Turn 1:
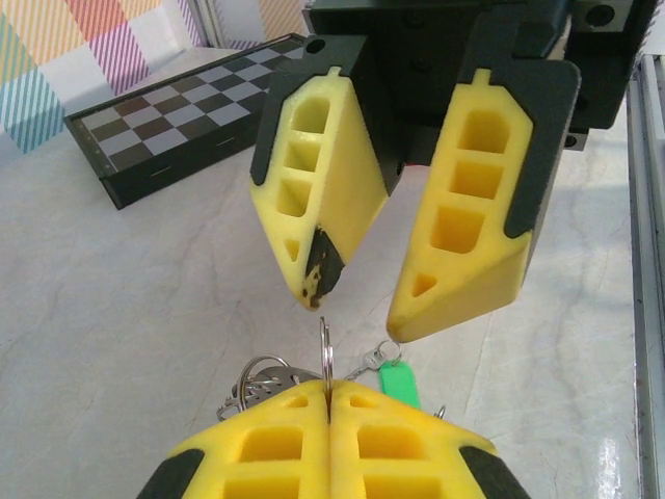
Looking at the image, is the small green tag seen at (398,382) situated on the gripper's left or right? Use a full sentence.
The small green tag seen at (398,382) lies to the gripper's right.
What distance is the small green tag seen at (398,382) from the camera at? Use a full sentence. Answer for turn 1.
Looking through the camera, the small green tag seen at (398,382) is about 10.6 in away.
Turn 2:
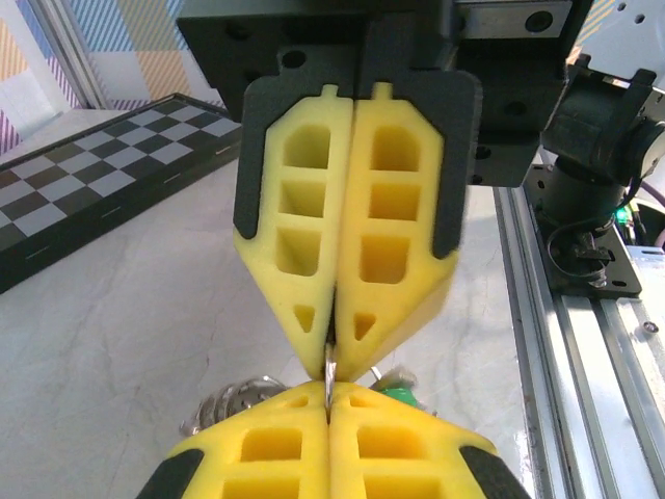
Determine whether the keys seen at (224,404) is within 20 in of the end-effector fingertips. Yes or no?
yes
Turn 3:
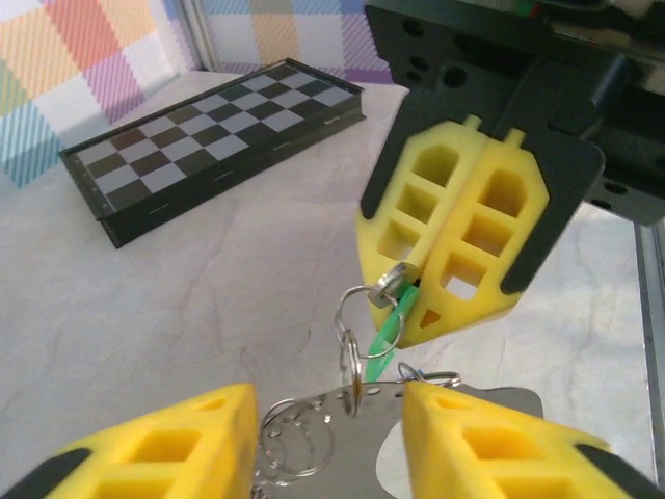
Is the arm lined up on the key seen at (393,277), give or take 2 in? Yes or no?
yes
